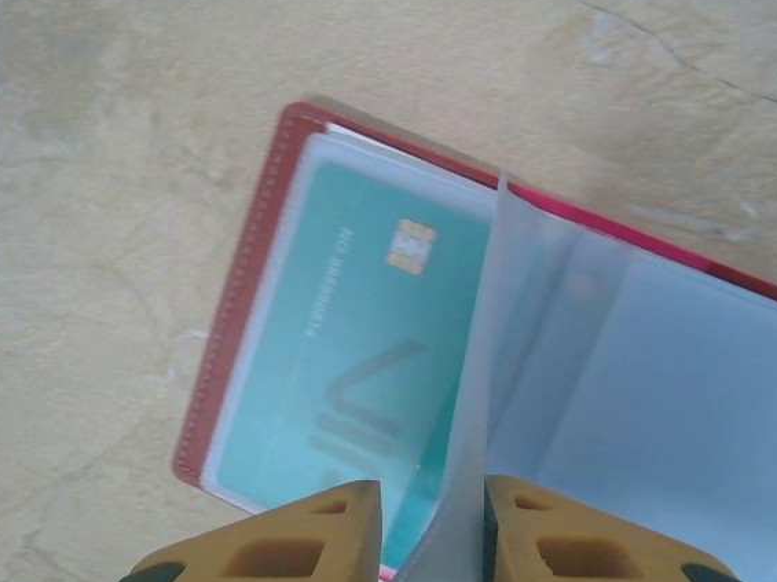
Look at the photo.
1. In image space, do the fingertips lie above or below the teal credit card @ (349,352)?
Below.
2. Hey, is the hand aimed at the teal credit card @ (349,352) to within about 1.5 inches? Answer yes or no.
Yes.
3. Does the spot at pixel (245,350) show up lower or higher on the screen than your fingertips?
Higher.
